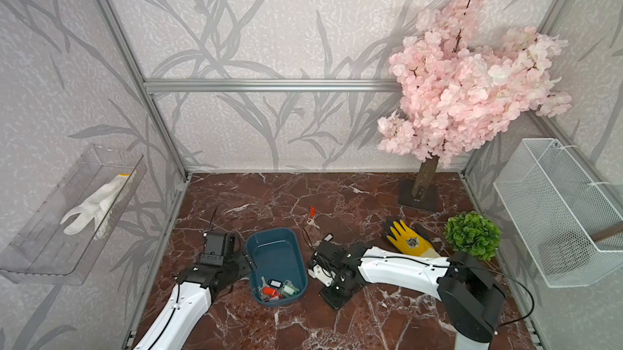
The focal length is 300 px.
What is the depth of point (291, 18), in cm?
83.4
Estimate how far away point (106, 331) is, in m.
0.818
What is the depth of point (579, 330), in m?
0.758
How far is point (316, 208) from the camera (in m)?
1.115
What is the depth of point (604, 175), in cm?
69.5
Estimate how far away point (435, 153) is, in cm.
91.6
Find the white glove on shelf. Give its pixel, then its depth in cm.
(99, 208), 64.4 cm
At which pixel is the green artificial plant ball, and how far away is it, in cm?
(473, 231), 87.7 cm
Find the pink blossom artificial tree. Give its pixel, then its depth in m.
(460, 81), 0.629 m
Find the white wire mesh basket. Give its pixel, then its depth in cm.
(578, 240), 61.7 cm
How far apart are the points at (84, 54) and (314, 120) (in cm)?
67.9
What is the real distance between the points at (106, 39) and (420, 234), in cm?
110.2
